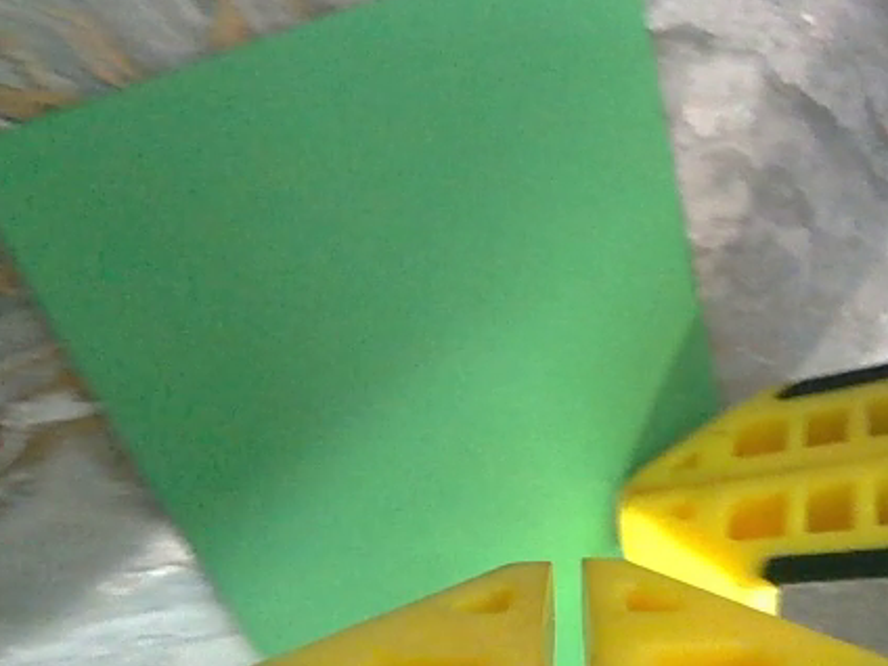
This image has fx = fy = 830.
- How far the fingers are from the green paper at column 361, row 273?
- 5 centimetres
